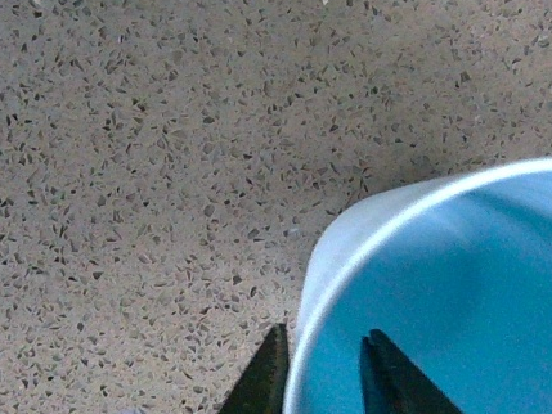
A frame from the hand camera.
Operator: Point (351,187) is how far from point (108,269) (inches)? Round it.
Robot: 3 in
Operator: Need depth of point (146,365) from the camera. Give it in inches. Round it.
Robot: 6 in
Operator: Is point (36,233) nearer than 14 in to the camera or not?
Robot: yes
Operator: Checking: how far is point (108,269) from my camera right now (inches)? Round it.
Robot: 6 in
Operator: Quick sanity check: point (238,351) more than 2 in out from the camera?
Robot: yes
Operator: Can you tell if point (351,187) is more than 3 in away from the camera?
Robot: yes
